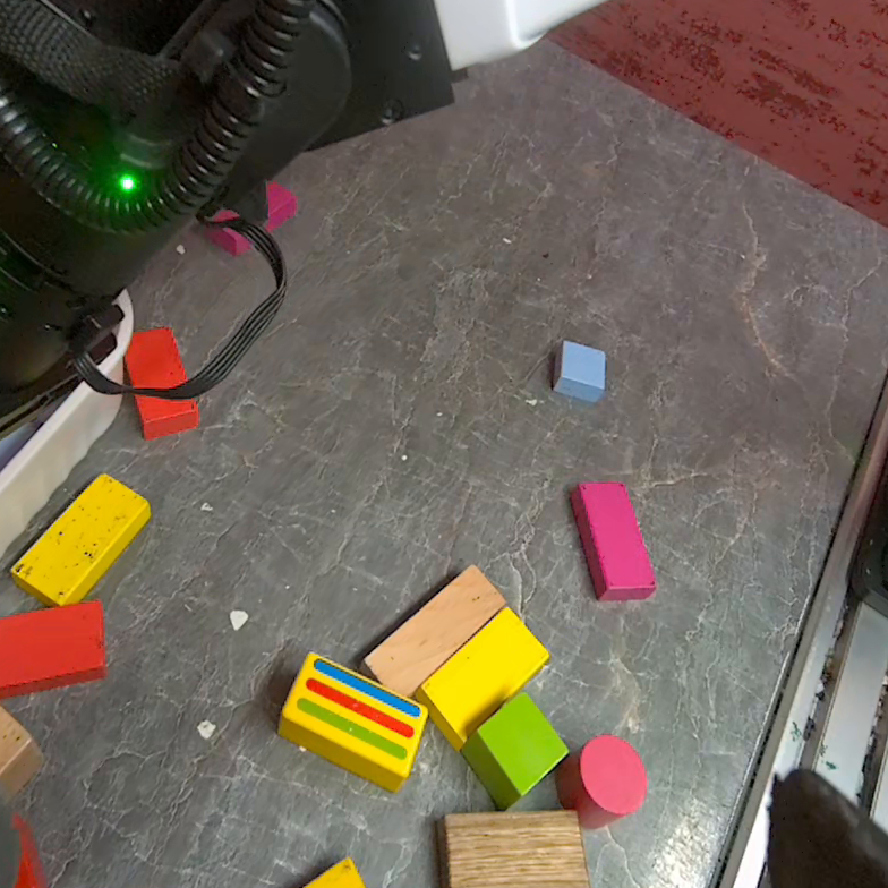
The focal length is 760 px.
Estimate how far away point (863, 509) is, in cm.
47.2
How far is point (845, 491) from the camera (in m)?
0.480
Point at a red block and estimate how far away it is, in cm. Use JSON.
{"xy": [26, 652], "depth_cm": 32.9}
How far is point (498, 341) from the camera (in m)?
0.501
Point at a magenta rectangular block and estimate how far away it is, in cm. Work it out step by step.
Location: (615, 548)
Opposite edges: (598, 483), (629, 599)
Size in the image = √((629 - 598)² + (599 - 483)²) = 120 px
Real size ≈ 6.1 cm
Distance = focal length · real size / size in the image = 760 · 6.1 / 120 = 38.6 cm
